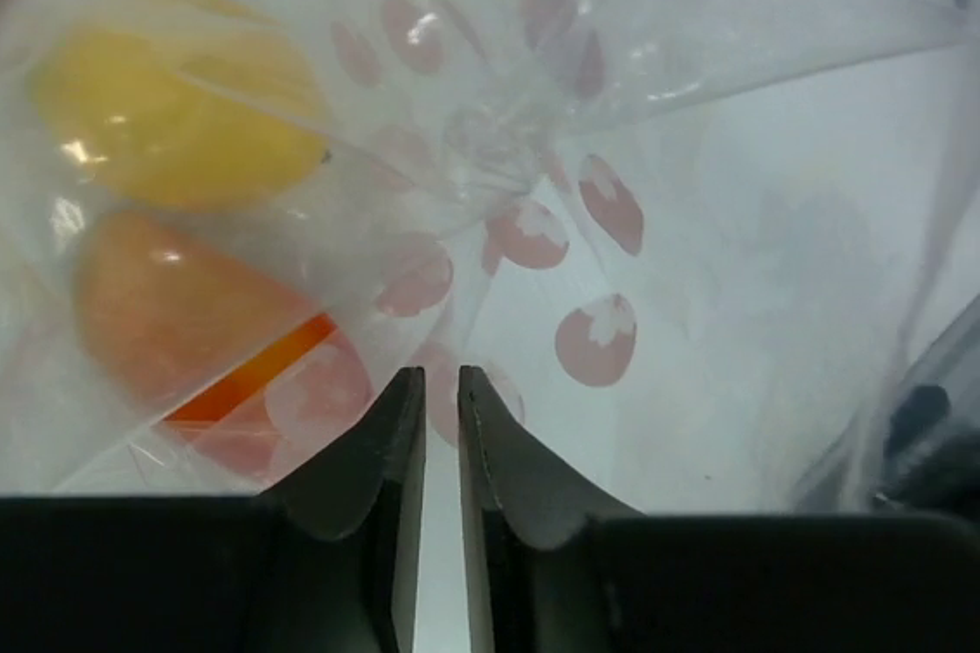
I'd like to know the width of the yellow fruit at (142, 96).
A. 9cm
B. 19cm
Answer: A. 9cm
